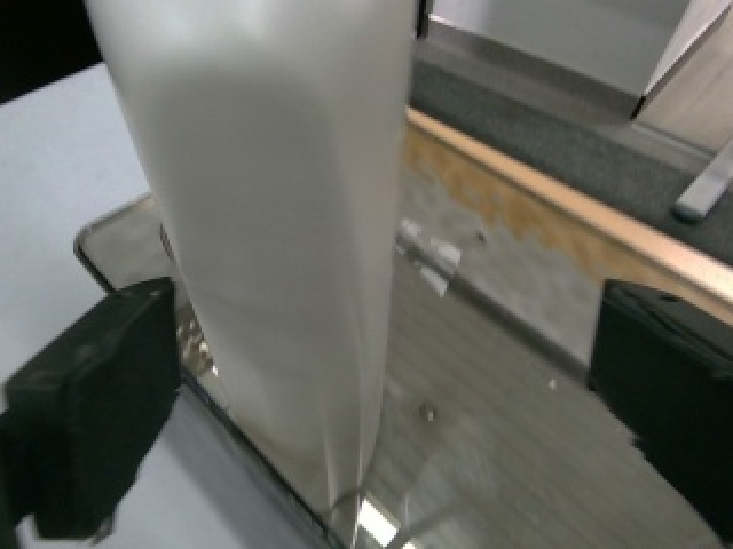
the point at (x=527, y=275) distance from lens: 0.24 metres
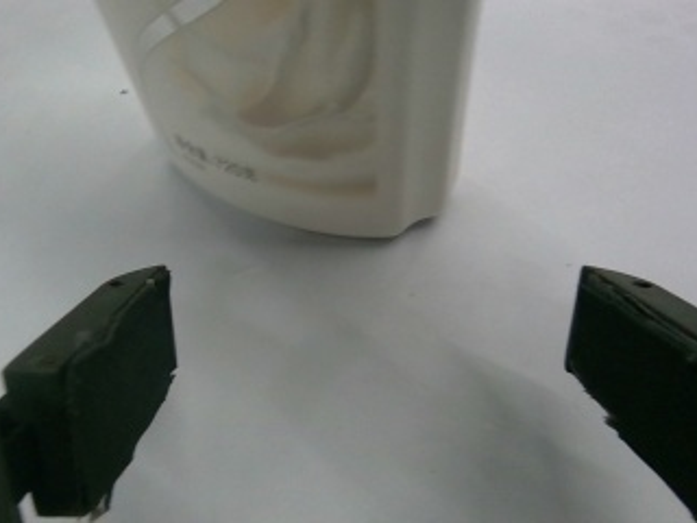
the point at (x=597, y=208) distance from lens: 0.15 metres
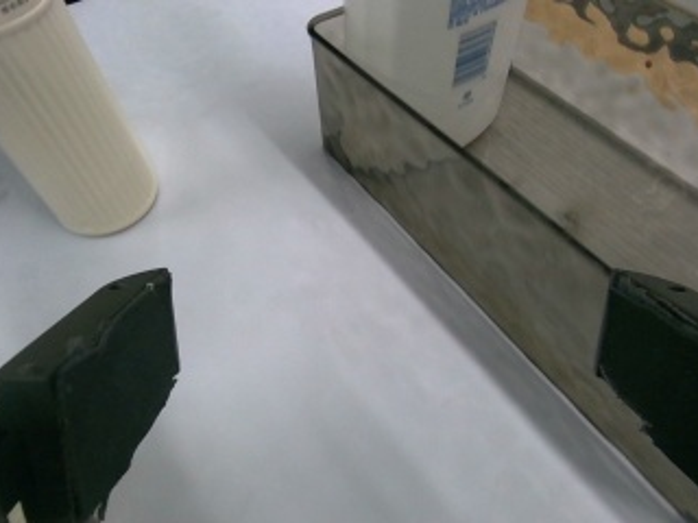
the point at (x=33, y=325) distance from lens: 0.22 metres
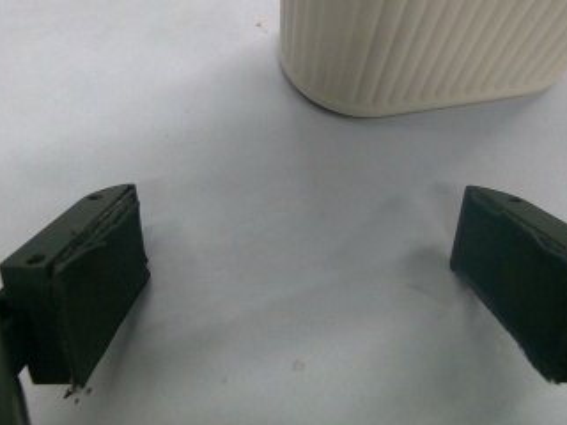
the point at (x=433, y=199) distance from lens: 0.11 metres
